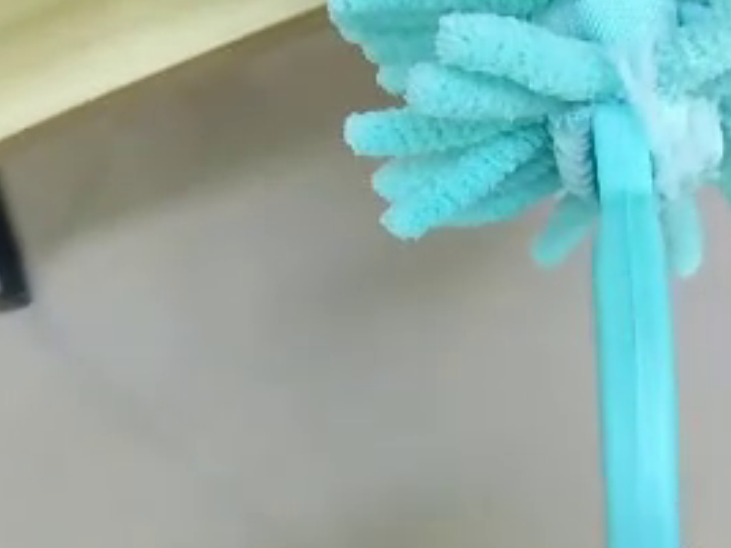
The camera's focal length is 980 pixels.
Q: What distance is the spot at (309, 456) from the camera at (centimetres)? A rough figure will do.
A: 34 centimetres.
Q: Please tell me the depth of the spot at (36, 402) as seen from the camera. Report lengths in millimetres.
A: 331 millimetres.
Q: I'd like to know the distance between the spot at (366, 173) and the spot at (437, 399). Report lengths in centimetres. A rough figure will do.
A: 9 centimetres.
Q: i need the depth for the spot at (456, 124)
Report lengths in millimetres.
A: 142 millimetres.
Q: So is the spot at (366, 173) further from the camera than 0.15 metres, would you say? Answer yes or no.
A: Yes.
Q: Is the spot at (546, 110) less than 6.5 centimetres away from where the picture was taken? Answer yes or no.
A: No.
